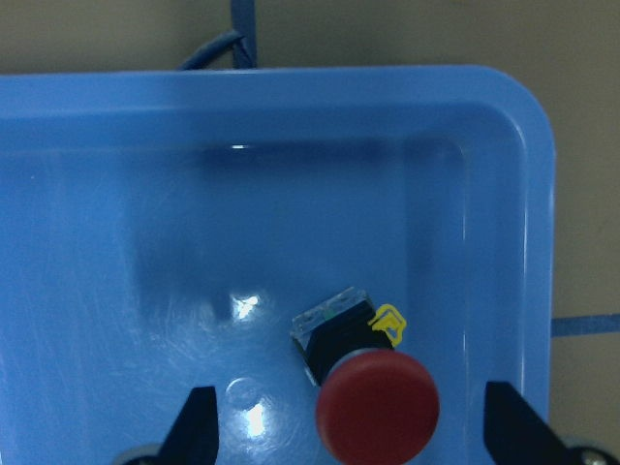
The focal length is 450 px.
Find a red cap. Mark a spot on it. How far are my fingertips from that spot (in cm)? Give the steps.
Where the fingertips would meet: at (347, 395), depth ≈ 16.0 cm
Red cap: at (378, 406), depth ≈ 12.4 cm
Forward = object depth - fingertip depth = 12.4 - 16.0 = -3.6 cm
Right of the fingertips ≈ 0.6 cm
Down from the fingertips ≈ -1.0 cm
Straight-line distance = sqrt(forward^2 + right^2 + down^2) = sqrt((-3.6)^2 + 0.6^2 + (-1.0)^2) = 3.8 cm
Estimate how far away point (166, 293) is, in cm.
19.6
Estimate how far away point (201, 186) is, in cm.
19.1
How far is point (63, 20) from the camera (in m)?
0.177
